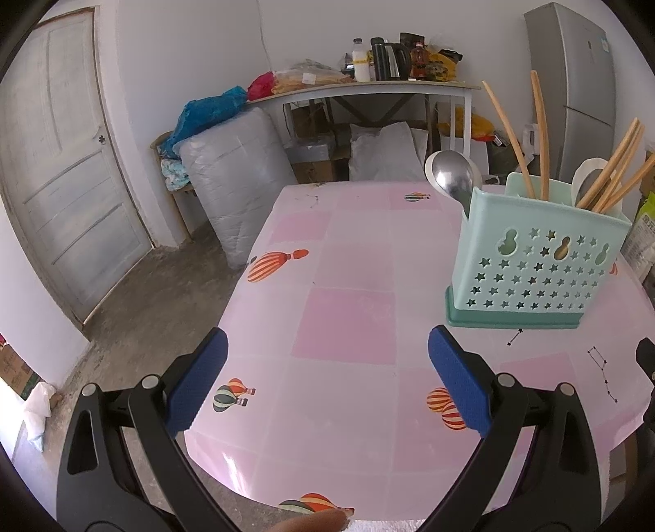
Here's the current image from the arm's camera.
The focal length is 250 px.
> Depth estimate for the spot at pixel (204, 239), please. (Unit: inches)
about 57.0in
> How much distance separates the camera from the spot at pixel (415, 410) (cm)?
about 16.9cm
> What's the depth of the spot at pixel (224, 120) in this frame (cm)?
about 90.3cm
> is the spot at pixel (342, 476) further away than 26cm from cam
no
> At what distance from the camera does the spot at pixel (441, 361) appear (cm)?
about 9.3cm
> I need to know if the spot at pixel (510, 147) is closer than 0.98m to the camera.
no
